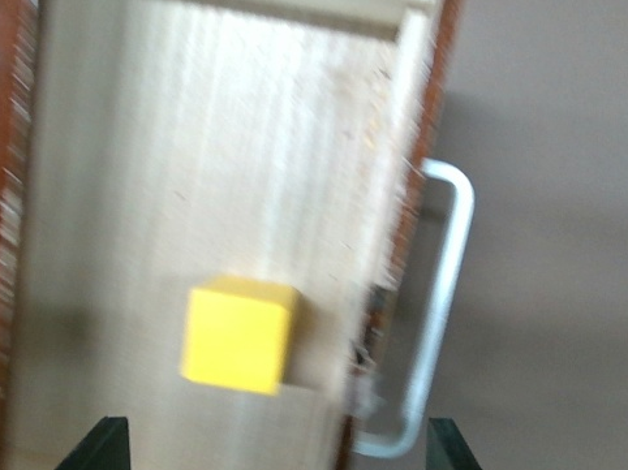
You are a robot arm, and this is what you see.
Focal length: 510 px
Q: in the end effector's frame, how should the end effector translate to align with the white handle?
Shift it 50 millimeters to the right and 60 millimeters down.
How far does the arm still need to advance before the fingertips are even with the yellow block?
94 millimeters more.
So is the yellow block left of the fingers, or right of them?
That's left.
In gripper-forward terms, how far away is the white handle from the tips?
Around 110 millimeters forward.
